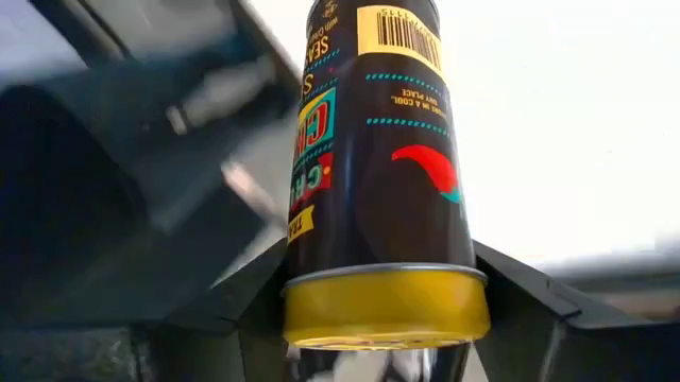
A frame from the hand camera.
the point at 409,145 / the dark spice jar at 371,159 distance	1.0 centimetres
